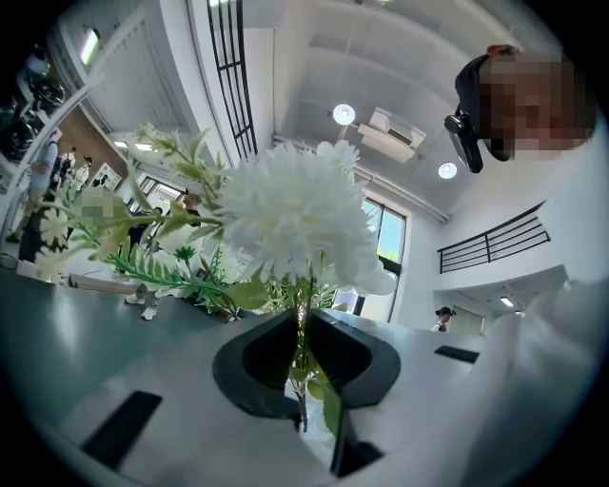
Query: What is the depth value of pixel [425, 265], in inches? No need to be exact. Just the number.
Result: 139
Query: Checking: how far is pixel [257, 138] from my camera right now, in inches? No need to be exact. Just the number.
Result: 123
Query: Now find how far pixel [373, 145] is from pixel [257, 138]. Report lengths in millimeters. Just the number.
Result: 3134
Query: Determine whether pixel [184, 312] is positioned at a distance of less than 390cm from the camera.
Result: Yes
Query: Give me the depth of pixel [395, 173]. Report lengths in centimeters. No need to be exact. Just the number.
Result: 427
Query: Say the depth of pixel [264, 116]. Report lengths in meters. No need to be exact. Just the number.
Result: 2.92
